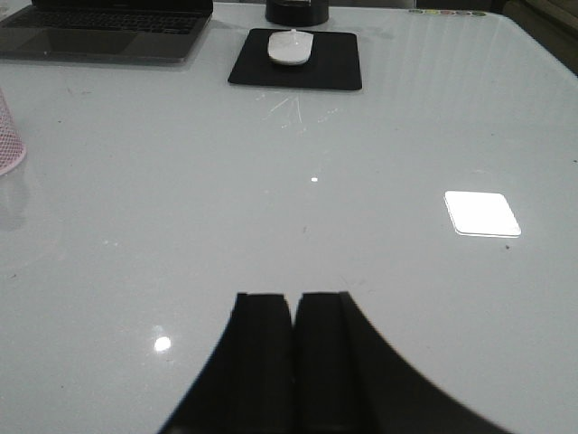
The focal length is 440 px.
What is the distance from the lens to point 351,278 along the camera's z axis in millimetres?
305

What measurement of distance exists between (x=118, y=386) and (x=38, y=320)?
0.073 m

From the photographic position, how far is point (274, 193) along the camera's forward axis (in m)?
0.376

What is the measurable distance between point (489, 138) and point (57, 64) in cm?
52.5

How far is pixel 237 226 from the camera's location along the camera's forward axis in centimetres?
34.3

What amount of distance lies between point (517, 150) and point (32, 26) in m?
0.668

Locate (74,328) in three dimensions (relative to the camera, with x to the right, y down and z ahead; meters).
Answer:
(-0.127, 0.073, 0.269)

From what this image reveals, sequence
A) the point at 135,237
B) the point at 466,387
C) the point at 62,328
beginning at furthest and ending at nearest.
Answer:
the point at 135,237, the point at 62,328, the point at 466,387

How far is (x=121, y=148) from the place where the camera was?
0.424m

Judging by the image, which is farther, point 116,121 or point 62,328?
point 116,121

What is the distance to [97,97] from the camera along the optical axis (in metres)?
0.506

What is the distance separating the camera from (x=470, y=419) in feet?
0.221

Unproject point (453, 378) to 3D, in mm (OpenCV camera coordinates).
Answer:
(94, 96, 251)

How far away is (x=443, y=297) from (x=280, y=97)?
12.28 inches

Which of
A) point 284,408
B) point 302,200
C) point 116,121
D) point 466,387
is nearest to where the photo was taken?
point 284,408

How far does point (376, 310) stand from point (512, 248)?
0.126 m

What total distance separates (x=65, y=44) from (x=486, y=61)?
1.882 ft

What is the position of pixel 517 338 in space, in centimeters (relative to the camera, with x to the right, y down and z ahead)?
(14.0, 8.0, 27.2)

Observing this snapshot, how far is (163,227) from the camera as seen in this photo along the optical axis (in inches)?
13.37

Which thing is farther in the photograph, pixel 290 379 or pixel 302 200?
pixel 302 200

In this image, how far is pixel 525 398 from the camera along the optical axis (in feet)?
0.797

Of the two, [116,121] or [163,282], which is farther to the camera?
[116,121]

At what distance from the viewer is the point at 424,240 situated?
1.105ft
